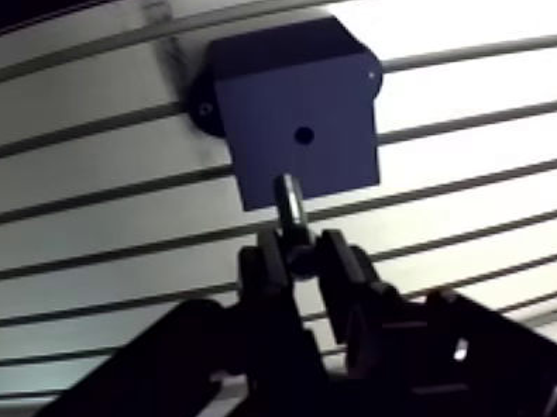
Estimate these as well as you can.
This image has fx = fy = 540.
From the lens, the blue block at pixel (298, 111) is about 256 mm away.
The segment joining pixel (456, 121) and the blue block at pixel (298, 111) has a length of 153 mm.
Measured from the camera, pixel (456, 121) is 357 mm away.
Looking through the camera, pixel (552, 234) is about 423 mm away.
